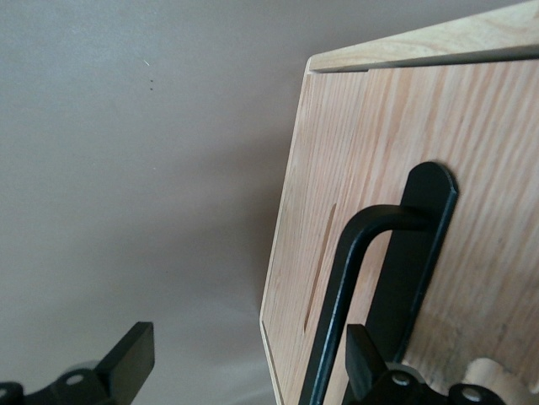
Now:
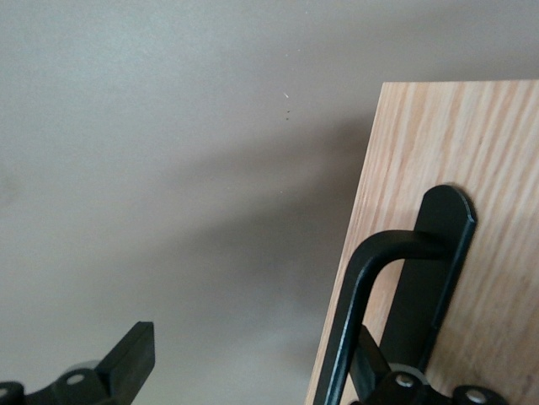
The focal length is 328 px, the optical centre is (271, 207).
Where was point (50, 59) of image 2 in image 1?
out of view
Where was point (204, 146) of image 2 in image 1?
[57, 119]
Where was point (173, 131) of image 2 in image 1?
[18, 101]
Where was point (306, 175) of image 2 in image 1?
[179, 152]
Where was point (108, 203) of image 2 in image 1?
out of view
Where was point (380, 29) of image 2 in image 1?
out of view
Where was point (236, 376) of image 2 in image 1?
hidden
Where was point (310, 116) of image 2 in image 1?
[175, 86]
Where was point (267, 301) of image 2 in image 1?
[154, 287]
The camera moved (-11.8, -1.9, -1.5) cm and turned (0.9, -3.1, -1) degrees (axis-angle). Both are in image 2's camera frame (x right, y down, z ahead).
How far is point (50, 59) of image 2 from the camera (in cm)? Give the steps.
In image 1: out of view, so can't triangulate
Depth by eye ≈ 29.5 cm
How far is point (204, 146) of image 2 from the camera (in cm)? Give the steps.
In image 1: (57, 119)
Lens distortion: small
With the camera's turn undone = (57, 119) rotated by (-0.9, 3.1, 1) degrees = (84, 124)
Disparity in x = 84 − 204 = -120 px
Pixels from centre = 84 − 271 = -187 px
Depth = (focal length × move right − pixels from centre × move ahead) ÷ disparity = (328 × (-11.8) − (-187) × (-1.5)) ÷ (-120) = (-3870.4 − 280.5) ÷ (-120) = -4150.9 ÷ (-120) = 34.6 cm
